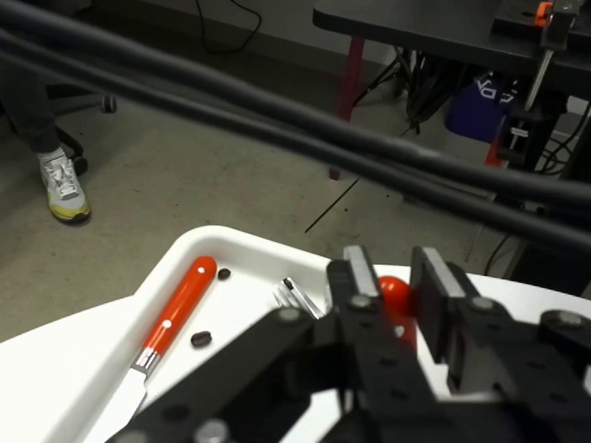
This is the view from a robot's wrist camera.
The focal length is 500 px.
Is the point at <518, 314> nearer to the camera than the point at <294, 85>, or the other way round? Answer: the point at <518, 314>
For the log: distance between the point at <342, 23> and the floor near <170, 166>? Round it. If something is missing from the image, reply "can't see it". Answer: 5 feet
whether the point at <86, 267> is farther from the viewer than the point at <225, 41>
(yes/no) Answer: no
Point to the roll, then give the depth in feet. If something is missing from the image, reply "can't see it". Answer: can't see it
